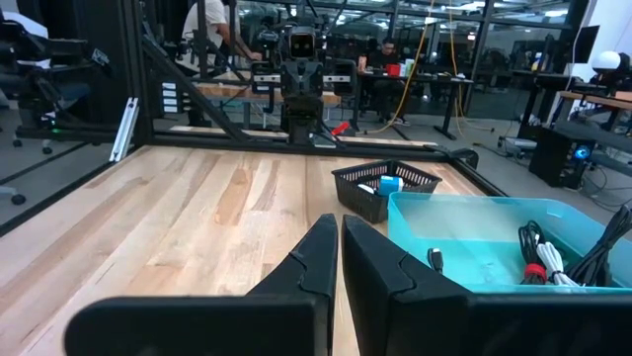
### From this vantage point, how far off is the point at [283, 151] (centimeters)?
around 75.2 centimeters

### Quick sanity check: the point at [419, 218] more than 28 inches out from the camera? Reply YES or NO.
NO

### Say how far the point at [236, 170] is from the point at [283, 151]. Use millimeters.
around 150 millimeters

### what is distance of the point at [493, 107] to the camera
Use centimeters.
around 473.5 centimeters

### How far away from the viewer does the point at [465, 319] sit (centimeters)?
around 4.0 centimeters

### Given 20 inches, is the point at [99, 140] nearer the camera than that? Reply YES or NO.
NO

